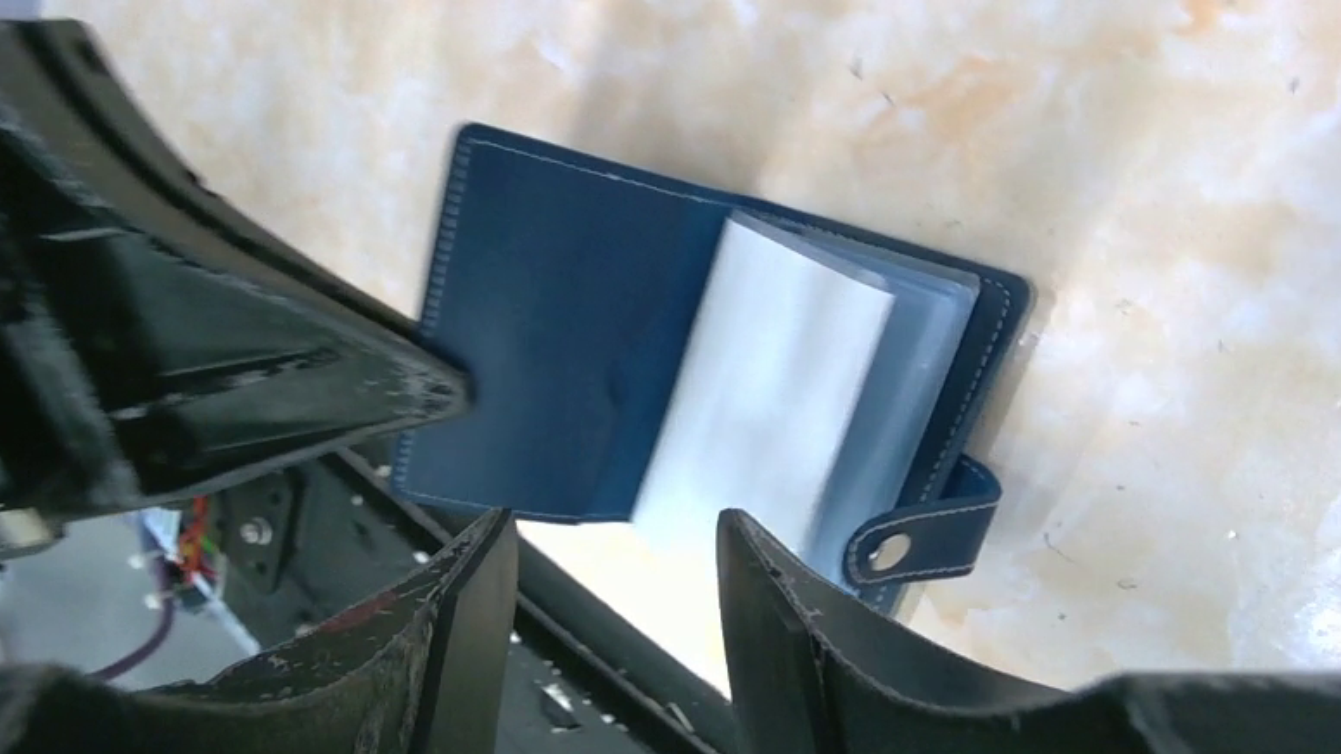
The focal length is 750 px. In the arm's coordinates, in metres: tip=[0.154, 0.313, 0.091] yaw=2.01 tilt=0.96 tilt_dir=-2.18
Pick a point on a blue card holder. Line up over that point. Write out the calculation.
Blue card holder: pixel (578, 237)
Spot straight below the gripper: (725, 491)
Error right in the picture: about -0.031 m
Error up in the picture: about 0.062 m
Picture right, in the arm's axes = (cos(yaw), sin(yaw)) = (cos(2.01), sin(2.01)) = (-0.425, 0.905)
Picture up, in the arm's axes = (-sin(yaw), cos(yaw)) = (-0.905, -0.425)
Move = error right * picture right + error up * picture up = -0.031 * (-0.425, 0.905) + 0.062 * (-0.905, -0.425) = (-0.043, -0.054) m
Target = tip + move = (0.154, 0.313) + (-0.043, -0.054) = (0.111, 0.259) m
Length of the move = sqrt((-0.043)^2 + (-0.054)^2) = 0.069 m
Lined up to begin with (within 0.02 m)? 0.069 >= 0.02, so no
